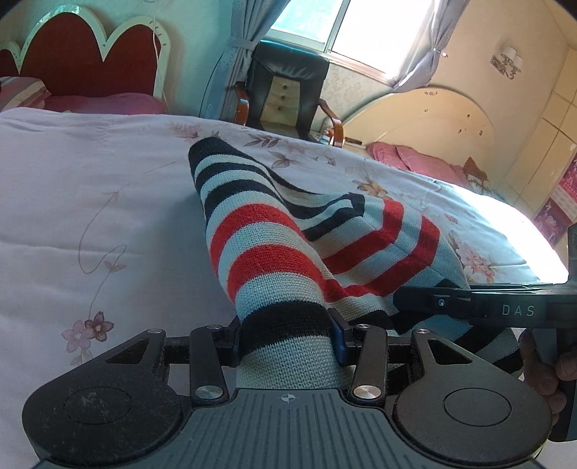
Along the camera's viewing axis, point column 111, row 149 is 29.3 centimetres out.
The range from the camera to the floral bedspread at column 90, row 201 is 22.2 centimetres.
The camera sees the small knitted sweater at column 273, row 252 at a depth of 13.4 centimetres.
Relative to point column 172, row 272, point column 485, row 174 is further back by 194.4 centimetres.
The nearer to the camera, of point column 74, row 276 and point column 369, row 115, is point column 74, row 276.
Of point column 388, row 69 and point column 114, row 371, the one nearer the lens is point column 114, row 371.
